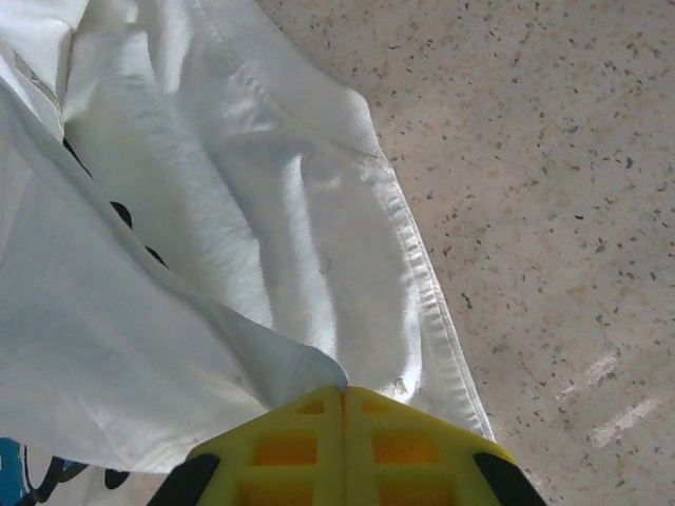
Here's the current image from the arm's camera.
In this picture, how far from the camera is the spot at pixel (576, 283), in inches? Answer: 6.8
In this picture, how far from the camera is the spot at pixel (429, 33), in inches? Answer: 7.3
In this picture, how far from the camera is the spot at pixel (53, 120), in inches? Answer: 8.5
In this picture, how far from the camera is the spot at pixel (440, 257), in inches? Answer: 7.4
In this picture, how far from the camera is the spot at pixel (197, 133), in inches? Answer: 8.2
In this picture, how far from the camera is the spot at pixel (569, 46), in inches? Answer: 6.7
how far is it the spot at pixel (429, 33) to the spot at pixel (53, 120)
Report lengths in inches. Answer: 7.8
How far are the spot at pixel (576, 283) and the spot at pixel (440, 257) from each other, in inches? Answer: 2.3
